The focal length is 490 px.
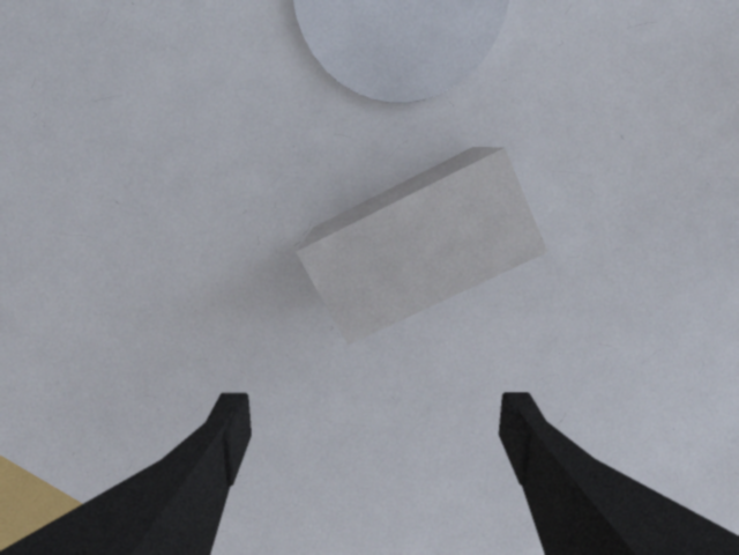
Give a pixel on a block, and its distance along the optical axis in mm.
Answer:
(422,242), 206 mm

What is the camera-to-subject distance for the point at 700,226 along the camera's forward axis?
10.48 inches

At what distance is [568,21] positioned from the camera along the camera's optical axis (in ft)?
0.788

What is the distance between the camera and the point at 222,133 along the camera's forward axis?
25.5 centimetres

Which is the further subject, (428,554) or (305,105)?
(428,554)

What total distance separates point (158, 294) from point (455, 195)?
0.584 ft

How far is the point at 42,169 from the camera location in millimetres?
260

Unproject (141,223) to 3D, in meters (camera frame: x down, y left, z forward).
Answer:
(-0.029, 0.124, 0.267)

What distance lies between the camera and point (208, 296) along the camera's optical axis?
0.278 metres

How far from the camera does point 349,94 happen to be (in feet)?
0.818

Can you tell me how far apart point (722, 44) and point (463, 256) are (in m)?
0.175

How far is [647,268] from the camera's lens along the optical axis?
27.3cm

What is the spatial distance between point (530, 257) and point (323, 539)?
0.235 meters

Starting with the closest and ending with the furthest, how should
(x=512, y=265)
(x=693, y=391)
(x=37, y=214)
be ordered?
(x=512, y=265) < (x=37, y=214) < (x=693, y=391)

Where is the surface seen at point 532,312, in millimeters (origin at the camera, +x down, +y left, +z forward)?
(20, -93, 280)

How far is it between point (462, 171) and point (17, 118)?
0.229 m

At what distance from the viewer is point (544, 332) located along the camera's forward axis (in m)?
0.283

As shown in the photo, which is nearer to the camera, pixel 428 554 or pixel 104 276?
pixel 104 276
